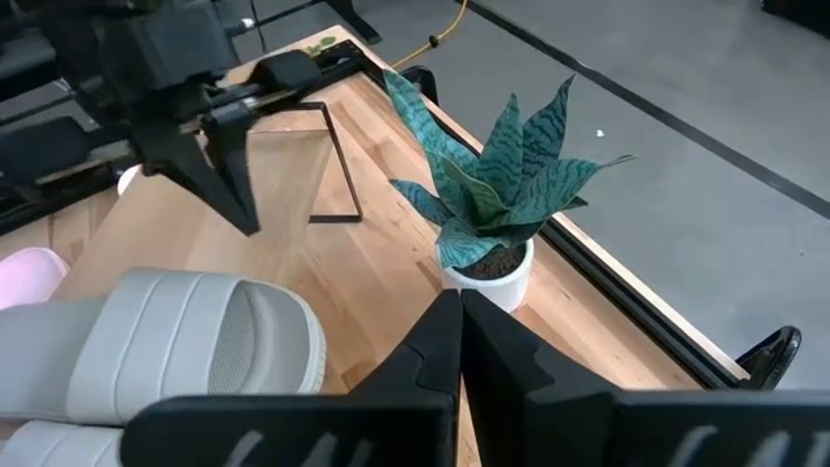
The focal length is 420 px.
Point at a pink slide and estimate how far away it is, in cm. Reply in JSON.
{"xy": [33, 270], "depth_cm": 52.1}
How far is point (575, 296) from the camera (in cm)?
45.7
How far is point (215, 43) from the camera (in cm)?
23.6
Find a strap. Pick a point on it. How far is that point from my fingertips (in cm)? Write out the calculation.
Where the fingertips would meet: at (462, 306), depth ~ 10.9 cm
Strap: at (145, 358), depth ~ 23.6 cm
Forward = object depth - fingertip depth = 23.6 - 10.9 = 12.7 cm
Right of the fingertips ~ -16.8 cm
Down from the fingertips ~ 5.2 cm
Straight-line distance = sqrt(forward**2 + right**2 + down**2) = sqrt(12.7**2 + (-16.8)**2 + 5.2**2) = 21.7 cm
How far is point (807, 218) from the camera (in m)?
1.597
